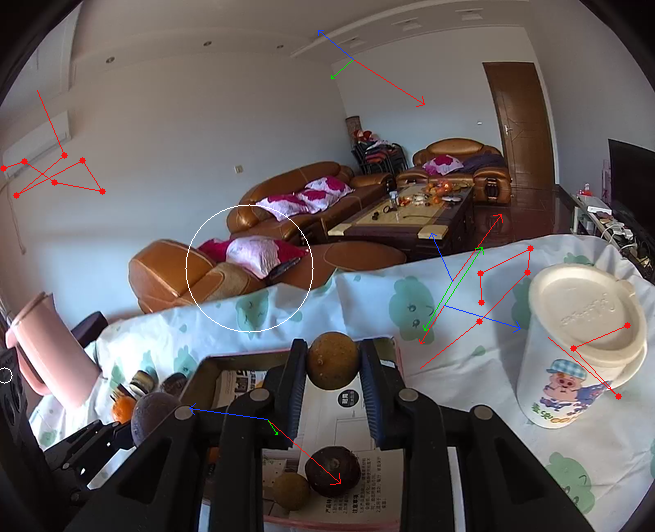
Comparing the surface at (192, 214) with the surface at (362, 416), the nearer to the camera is the surface at (362, 416).
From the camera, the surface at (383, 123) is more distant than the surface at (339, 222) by 1.21 m.
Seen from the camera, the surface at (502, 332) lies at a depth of 0.19 m.
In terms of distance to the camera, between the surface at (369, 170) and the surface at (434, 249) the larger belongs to the surface at (369, 170).
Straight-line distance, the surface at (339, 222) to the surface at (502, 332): 2.37 m.
